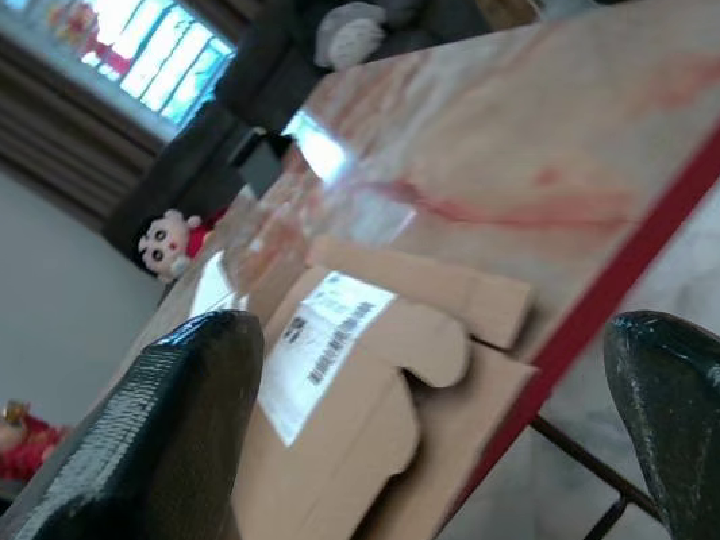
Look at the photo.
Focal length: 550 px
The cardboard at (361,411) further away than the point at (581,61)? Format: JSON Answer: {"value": false}
